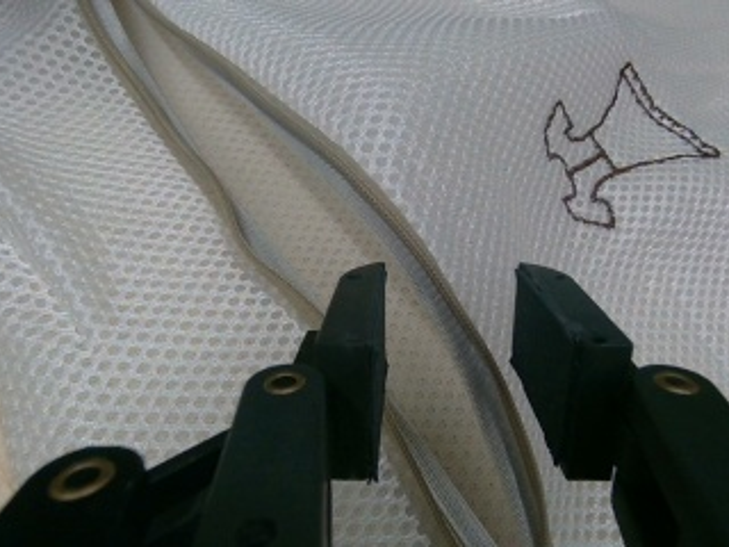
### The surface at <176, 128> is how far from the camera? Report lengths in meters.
0.172 meters

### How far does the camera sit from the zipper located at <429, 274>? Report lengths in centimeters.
13.4 centimeters

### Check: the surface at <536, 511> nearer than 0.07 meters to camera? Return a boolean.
False

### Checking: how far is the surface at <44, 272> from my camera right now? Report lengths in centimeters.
14.2 centimeters

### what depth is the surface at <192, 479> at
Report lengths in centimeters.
6.8 centimeters

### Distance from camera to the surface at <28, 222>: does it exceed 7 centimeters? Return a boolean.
True

